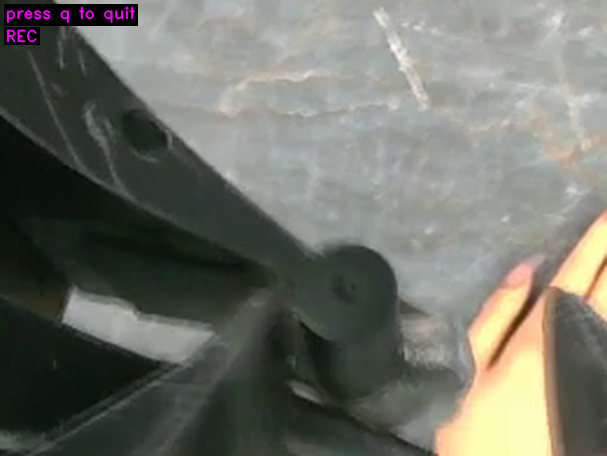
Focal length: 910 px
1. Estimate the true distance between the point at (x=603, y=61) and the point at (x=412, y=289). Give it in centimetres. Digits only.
16.4
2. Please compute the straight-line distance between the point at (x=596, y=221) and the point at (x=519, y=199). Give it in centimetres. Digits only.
4.6
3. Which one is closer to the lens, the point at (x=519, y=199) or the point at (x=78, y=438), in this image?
point at (x=78, y=438)
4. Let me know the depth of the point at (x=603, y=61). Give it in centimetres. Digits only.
47.9
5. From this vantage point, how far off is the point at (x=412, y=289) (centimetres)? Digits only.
45.9
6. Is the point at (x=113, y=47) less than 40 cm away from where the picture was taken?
nope
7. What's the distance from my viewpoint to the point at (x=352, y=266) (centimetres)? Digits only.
12.7
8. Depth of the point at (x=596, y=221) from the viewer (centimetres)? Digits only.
43.1
